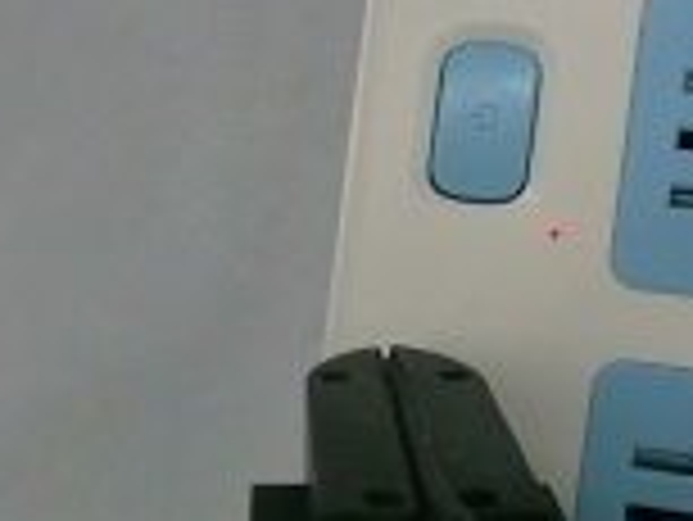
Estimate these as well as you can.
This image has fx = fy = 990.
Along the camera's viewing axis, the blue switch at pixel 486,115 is 5 in out.
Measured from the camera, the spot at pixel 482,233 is 5 in away.
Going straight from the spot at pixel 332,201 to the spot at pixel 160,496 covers 2 in.
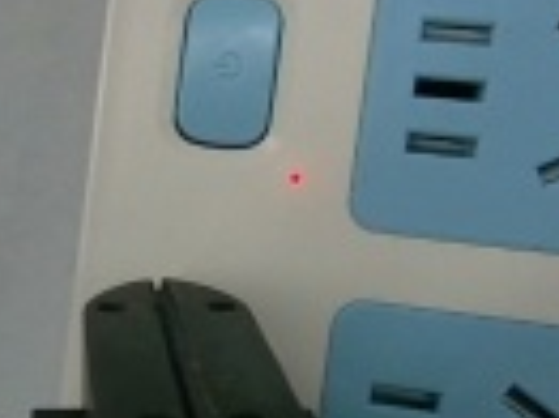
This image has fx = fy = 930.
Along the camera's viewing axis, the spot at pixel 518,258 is 4 in out.
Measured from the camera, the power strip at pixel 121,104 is 4 in away.
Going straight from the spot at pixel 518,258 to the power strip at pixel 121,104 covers 2 in.
